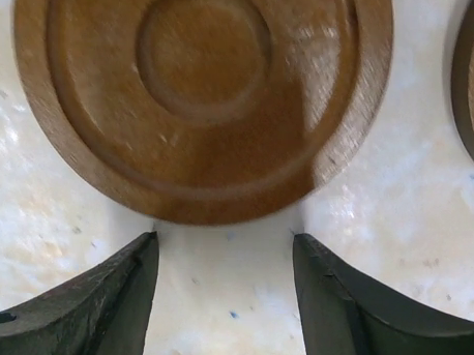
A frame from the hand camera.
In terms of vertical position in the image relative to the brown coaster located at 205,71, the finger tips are further down.
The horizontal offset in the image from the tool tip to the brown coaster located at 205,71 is 0.2 inches to the left.
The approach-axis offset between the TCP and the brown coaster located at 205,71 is 1.0 inches.
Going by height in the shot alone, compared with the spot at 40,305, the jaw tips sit higher.
